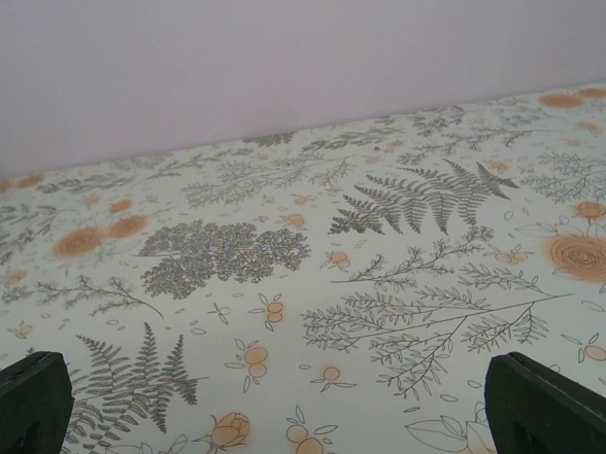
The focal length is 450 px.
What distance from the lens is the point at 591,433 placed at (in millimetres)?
68

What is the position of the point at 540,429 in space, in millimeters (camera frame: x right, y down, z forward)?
(41, 35, 80)

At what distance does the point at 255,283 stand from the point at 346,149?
0.198 metres

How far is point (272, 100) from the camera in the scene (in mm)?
472

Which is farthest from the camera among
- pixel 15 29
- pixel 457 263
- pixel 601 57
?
pixel 601 57

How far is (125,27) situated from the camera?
1.334 ft

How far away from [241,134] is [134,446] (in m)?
0.348

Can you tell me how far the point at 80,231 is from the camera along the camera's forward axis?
365 millimetres

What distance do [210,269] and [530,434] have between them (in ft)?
0.822

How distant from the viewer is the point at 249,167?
1.411 ft

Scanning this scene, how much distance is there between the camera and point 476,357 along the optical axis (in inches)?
9.27

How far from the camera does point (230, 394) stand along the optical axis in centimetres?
22.8

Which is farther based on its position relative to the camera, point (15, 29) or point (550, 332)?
point (15, 29)

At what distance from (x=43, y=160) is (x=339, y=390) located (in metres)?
0.416

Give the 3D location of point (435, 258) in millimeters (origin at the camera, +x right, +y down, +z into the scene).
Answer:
(86, 21, 300)

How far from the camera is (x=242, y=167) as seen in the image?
43.2 cm

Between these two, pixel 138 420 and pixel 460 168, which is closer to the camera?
pixel 138 420

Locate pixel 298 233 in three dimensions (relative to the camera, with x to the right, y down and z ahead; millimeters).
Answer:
(-4, 5, 337)

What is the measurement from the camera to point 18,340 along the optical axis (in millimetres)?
268

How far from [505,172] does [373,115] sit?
0.170m

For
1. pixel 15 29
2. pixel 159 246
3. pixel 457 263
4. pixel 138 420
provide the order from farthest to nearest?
pixel 15 29
pixel 159 246
pixel 457 263
pixel 138 420

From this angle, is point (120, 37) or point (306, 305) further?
point (120, 37)

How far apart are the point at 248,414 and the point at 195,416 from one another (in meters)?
0.027
